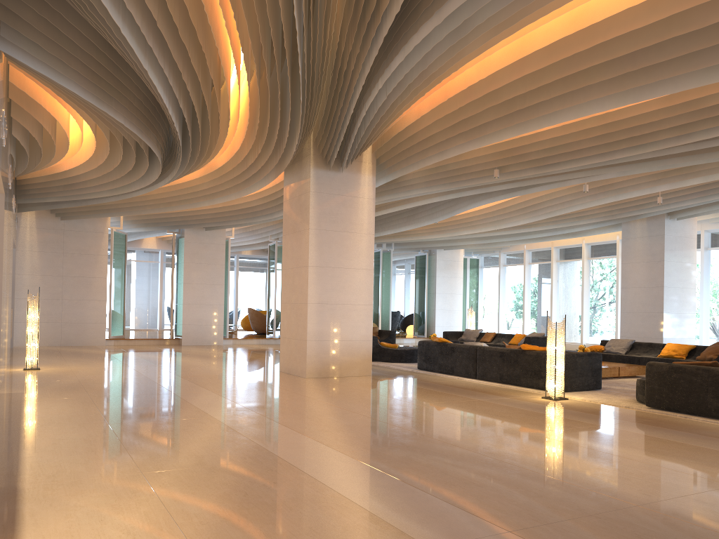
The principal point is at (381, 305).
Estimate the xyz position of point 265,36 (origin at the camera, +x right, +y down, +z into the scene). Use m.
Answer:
(-1.21, -2.80, 6.50)

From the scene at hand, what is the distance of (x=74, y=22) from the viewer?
20.3 feet

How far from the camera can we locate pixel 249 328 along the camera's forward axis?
80.7ft

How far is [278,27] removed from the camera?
21.8 ft

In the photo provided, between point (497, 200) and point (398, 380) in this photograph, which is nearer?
point (398, 380)

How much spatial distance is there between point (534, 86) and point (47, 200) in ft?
38.7

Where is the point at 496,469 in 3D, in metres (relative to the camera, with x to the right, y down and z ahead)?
(0.84, 1.20, 4.53)

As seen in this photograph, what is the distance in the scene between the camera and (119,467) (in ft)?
14.3

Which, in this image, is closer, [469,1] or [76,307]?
[469,1]

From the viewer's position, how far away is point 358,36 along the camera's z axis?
608cm

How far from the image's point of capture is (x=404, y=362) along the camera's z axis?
44.9 ft

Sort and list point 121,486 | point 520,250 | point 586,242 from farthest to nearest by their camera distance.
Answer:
point 520,250
point 586,242
point 121,486

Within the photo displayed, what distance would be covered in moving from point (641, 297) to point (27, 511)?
14770mm

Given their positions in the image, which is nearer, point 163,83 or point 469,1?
point 469,1

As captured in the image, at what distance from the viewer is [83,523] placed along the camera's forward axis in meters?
3.23

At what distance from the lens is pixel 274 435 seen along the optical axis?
560 cm

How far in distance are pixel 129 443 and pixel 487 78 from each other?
572 centimetres

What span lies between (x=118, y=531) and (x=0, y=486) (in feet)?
4.21

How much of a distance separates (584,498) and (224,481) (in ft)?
7.55

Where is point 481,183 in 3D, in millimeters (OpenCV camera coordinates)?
(1845, -2244, 11457)

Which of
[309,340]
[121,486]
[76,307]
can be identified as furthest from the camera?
[76,307]

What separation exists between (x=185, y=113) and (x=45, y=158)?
570 cm

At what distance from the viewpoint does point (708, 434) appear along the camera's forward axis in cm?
610
